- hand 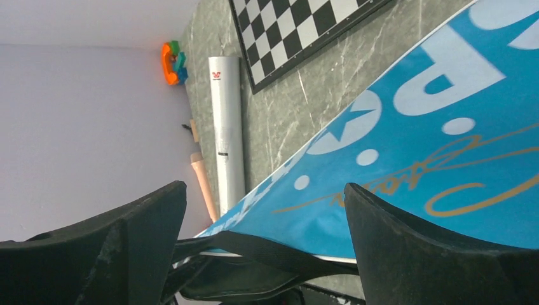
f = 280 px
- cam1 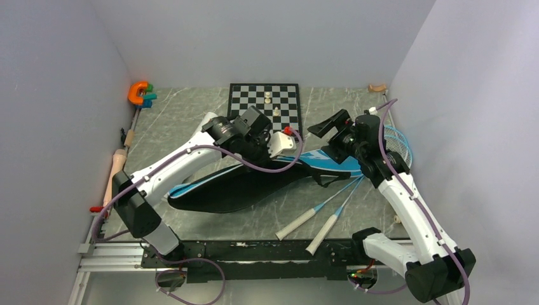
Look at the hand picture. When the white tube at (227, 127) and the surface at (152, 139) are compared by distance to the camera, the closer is the white tube at (227, 127).
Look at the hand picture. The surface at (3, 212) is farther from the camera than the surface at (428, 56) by 13.9 in.
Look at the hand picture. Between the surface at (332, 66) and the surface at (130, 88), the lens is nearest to the surface at (332, 66).
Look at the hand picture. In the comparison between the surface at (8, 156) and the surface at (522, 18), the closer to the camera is the surface at (522, 18).
